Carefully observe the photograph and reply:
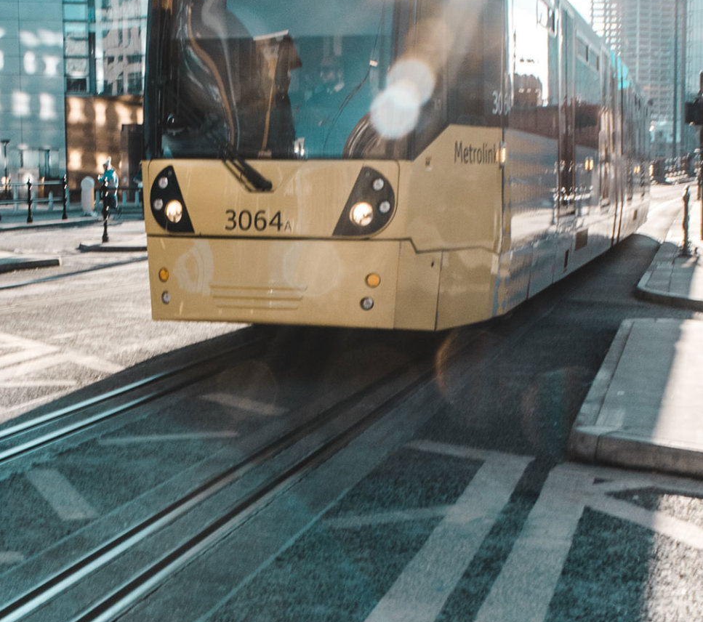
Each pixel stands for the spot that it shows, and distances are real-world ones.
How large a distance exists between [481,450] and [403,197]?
187 centimetres

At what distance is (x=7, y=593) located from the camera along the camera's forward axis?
3.86 meters

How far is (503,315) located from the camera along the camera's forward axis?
34.4ft

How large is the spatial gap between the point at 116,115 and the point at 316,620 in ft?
171

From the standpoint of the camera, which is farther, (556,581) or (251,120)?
(251,120)

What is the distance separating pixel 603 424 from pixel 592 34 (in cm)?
914

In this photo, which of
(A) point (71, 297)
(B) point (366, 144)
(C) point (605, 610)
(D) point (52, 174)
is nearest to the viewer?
(C) point (605, 610)

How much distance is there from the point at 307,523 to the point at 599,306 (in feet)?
27.1

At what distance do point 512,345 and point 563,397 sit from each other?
83.8 inches

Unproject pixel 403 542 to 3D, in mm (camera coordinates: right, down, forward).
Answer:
(202, 920, 4461)

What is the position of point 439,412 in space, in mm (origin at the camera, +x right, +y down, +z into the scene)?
(532, 610, 6737)

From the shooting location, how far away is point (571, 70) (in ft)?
38.7

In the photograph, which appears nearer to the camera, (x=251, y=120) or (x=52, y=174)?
(x=251, y=120)

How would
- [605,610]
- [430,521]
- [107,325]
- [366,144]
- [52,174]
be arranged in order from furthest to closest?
[52,174] → [107,325] → [366,144] → [430,521] → [605,610]

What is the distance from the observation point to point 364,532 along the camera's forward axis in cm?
456

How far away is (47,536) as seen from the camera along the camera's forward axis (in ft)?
14.6

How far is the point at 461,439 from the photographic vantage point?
6.08m

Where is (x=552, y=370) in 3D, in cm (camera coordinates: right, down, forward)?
(149, 43, 823)

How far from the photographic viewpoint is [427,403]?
22.8 ft

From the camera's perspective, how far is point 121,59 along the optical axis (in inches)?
2125

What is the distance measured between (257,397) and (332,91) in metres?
2.05

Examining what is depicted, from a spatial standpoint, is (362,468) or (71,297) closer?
(362,468)

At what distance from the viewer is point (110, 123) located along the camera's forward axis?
53.5m
